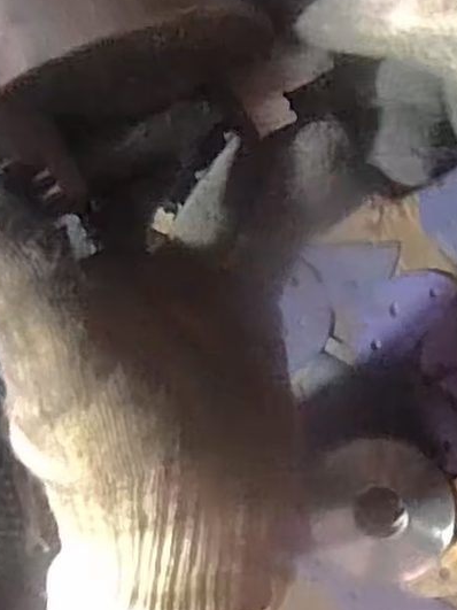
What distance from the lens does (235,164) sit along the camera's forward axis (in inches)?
10.81

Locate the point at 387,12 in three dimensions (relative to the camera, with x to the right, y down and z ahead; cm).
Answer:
(4.4, -8.1, 21.4)

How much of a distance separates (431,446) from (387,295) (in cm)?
14.0

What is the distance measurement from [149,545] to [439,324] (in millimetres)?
552

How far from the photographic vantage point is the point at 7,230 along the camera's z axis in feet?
0.610

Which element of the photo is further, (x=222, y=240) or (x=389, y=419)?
(x=389, y=419)

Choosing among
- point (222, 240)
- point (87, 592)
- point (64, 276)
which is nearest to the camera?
point (64, 276)

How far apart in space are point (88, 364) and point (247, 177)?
0.096 m

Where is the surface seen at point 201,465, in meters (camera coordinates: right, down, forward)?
(-0.007, 0.044, 0.227)

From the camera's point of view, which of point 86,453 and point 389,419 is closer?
point 86,453

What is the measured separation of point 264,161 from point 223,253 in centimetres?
3.5

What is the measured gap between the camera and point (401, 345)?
2.426 ft

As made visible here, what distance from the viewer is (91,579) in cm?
22.9

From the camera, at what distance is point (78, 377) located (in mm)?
211

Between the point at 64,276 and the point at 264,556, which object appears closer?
the point at 64,276

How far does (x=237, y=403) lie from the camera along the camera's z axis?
0.818ft

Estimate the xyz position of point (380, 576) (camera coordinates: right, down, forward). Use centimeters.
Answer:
(14.1, 24.8, 76.3)

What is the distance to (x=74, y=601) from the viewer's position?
0.233 m

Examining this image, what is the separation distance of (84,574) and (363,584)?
0.593 meters

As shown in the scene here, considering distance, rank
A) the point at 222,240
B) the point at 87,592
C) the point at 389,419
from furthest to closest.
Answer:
1. the point at 389,419
2. the point at 222,240
3. the point at 87,592

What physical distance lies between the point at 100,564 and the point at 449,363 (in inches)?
21.96

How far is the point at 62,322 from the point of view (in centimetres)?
20.5

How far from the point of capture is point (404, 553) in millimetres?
755
